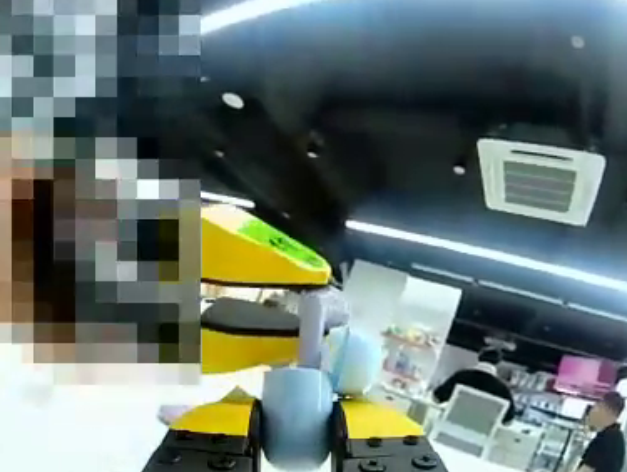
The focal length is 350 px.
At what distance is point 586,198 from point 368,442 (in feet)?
9.183

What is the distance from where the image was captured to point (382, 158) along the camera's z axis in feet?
10.265

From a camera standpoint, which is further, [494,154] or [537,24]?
[494,154]

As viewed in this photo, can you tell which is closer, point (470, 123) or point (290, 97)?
point (470, 123)

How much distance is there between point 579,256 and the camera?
2.954 meters

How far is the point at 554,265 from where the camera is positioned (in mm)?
3285

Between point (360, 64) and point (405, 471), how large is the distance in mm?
2551

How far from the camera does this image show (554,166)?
1.943 meters

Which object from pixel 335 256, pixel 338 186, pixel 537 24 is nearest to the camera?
pixel 537 24

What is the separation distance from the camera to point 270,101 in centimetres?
303.6

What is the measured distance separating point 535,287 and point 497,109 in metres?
3.247

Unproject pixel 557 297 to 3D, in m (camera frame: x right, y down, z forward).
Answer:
(3.493, 0.875, 4.128)

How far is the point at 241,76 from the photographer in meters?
2.868

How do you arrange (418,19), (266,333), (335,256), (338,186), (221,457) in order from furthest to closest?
(335,256), (338,186), (418,19), (266,333), (221,457)

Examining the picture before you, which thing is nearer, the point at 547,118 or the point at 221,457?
the point at 221,457

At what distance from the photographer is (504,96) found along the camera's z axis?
192.2 centimetres

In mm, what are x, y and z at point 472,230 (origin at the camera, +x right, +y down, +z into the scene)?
(1712, -60, 3544)

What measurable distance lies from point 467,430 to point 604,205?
2089 millimetres

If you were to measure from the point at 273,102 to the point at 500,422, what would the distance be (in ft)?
10.627

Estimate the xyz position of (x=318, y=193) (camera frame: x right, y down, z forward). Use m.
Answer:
(0.060, -0.516, 4.273)

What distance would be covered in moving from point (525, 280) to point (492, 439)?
2815 mm

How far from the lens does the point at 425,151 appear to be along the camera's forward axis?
2786mm

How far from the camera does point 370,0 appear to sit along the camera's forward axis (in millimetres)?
1752
